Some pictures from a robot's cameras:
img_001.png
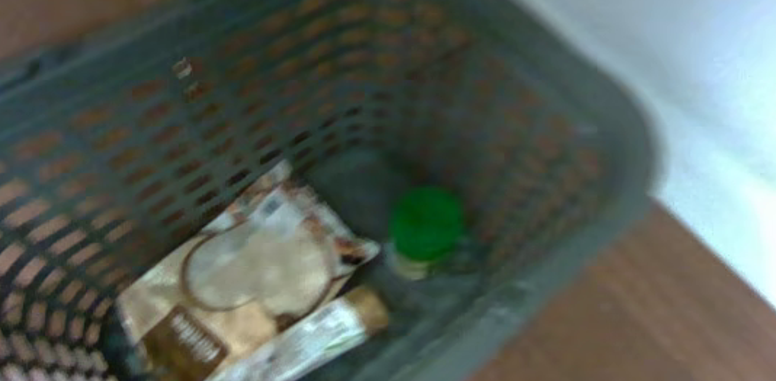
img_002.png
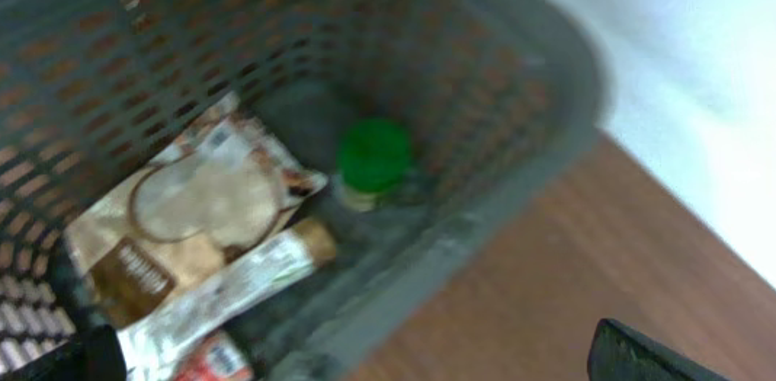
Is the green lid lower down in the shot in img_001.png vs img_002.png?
Yes.

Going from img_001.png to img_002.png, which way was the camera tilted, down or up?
Down.

